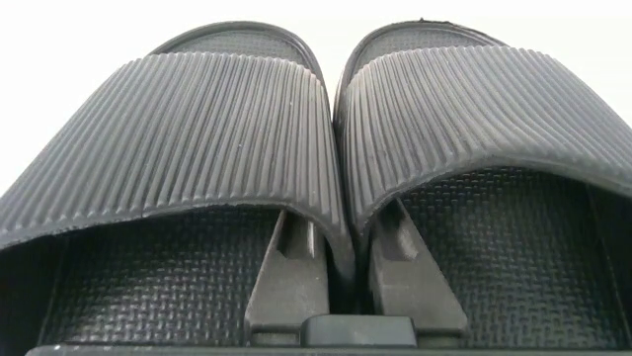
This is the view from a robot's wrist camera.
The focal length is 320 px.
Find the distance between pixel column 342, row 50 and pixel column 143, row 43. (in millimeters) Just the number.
195
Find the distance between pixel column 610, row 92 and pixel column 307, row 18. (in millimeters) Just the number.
291
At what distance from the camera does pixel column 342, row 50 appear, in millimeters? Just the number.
315
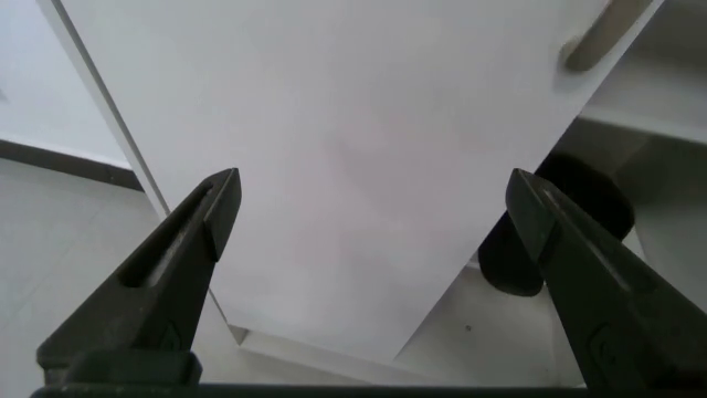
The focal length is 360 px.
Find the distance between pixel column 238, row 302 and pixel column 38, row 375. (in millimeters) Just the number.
333
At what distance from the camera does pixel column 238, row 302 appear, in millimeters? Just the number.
539
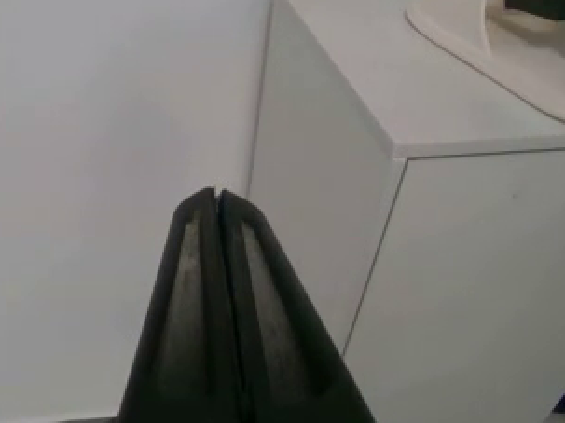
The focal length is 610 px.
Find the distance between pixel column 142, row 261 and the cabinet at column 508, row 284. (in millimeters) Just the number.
362
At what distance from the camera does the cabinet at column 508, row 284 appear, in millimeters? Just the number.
409
